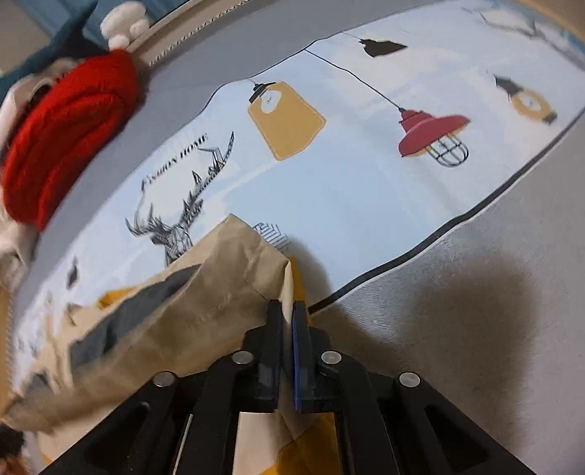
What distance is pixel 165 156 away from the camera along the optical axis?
0.31 meters

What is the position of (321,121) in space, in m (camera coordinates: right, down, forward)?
(0.027, -0.105, 0.213)

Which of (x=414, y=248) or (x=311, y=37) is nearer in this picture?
(x=414, y=248)

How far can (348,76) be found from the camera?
0.23 meters

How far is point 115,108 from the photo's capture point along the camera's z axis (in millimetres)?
439

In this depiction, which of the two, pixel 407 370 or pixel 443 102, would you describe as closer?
pixel 407 370

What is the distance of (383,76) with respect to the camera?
20.9 centimetres

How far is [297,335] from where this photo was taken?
90 millimetres

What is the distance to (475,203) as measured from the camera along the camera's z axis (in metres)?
0.13

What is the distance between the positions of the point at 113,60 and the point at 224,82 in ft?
1.74

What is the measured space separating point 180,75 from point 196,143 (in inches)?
13.53

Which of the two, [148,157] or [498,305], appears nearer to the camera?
[498,305]

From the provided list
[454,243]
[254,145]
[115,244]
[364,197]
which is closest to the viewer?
[454,243]

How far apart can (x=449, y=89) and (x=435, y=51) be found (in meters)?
0.08

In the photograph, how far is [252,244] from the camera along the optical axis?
0.15 m

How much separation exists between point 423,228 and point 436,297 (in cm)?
4.4

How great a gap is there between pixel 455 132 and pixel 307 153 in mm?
125

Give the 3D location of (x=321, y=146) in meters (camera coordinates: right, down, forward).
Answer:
(0.024, -0.075, 0.201)

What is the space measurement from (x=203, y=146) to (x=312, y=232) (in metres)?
0.19

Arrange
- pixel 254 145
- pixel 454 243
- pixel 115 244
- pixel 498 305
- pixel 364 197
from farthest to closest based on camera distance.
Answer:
pixel 115 244 → pixel 254 145 → pixel 364 197 → pixel 454 243 → pixel 498 305

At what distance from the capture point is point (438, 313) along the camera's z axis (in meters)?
0.12

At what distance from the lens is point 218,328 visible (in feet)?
0.43

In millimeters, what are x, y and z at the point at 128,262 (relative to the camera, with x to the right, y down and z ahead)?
(-193, 29, 254)
